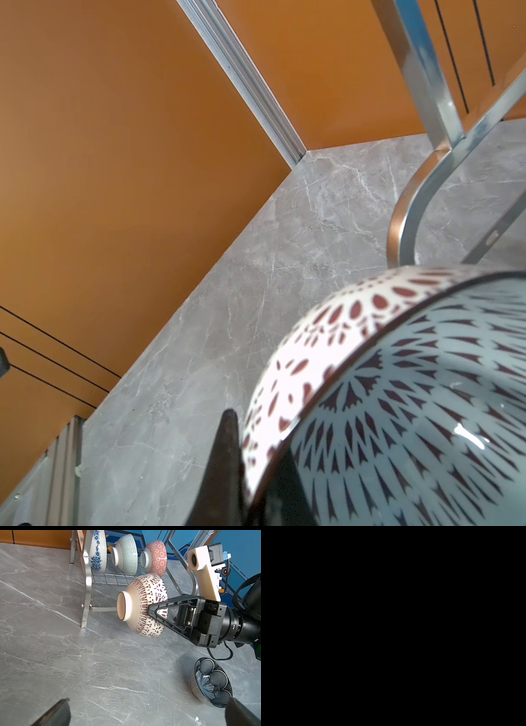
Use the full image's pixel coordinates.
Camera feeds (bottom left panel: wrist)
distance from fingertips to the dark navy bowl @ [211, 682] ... 40.4 cm
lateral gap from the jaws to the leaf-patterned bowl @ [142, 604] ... 1.0 cm left
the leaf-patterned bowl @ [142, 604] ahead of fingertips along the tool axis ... 17.5 cm
